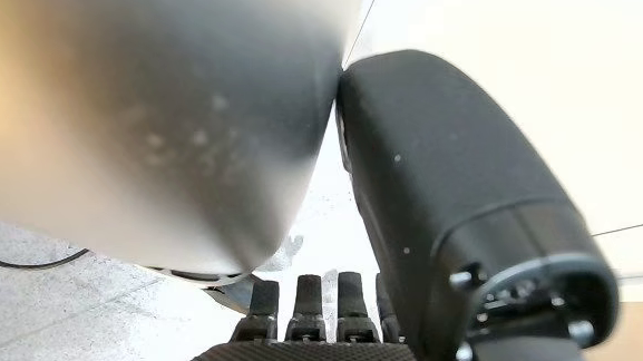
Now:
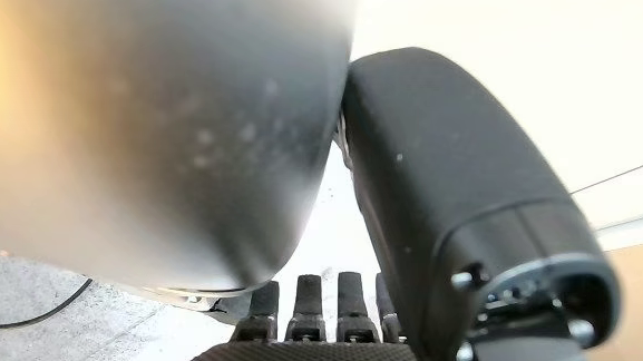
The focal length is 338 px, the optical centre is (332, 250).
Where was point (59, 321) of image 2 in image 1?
[67, 271]
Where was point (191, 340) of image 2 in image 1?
[186, 314]
